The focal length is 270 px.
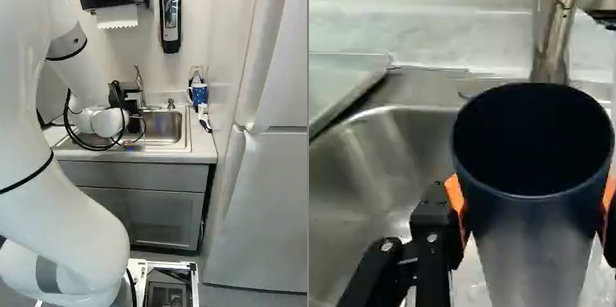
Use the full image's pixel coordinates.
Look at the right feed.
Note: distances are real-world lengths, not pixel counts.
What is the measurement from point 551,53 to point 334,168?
29.5 centimetres

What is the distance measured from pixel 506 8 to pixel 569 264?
37.9 centimetres

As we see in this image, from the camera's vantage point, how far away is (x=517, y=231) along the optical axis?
108 millimetres

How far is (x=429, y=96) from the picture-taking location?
403mm

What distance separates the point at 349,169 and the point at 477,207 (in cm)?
31.1

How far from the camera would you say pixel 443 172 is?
17.18 inches

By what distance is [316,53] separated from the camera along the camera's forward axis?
20.28 inches

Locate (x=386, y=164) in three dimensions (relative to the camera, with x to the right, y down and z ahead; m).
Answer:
(-0.103, 0.013, 0.428)

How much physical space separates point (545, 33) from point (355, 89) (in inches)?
10.38

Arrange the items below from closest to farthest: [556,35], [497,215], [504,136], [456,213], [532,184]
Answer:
[497,215] → [456,213] → [504,136] → [532,184] → [556,35]

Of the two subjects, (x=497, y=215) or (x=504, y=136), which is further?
(x=504, y=136)

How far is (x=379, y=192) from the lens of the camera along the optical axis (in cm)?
44.2

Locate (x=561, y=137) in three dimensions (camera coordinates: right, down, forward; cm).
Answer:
(6.3, -1.0, 16.2)

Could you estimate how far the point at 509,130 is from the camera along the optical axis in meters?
0.17

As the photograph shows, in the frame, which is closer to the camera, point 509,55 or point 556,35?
point 556,35

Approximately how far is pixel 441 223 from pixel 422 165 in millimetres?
309

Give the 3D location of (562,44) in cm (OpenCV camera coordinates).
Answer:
(10.9, -12.1, 27.0)

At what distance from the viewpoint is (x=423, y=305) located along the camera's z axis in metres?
0.11

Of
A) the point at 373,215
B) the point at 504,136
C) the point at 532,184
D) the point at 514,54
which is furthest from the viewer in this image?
the point at 373,215

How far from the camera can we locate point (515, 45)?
405 millimetres

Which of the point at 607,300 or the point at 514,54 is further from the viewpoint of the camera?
the point at 514,54

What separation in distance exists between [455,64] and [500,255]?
0.38 metres

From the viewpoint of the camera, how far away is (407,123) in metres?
0.40
